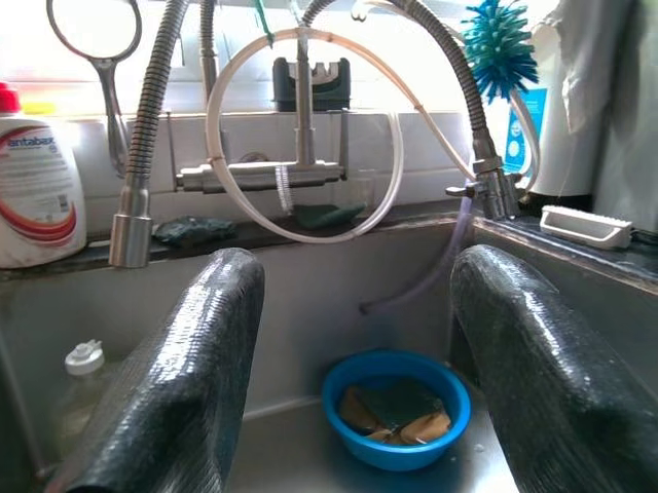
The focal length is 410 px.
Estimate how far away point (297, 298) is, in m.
0.47
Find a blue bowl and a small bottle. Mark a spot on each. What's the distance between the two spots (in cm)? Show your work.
Blue bowl: pixel (375, 365), depth ≈ 51.3 cm
Small bottle: pixel (87, 369), depth ≈ 34.7 cm
Difference across the image ≈ 26.8 cm
Depth difference = 51.3 − 34.7 = 16.6 cm
Total distance = √(difference across the image² + depth difference²) = √(26.8² + 16.6²) = 31.5 cm
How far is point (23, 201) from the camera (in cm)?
35.8
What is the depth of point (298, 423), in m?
0.48
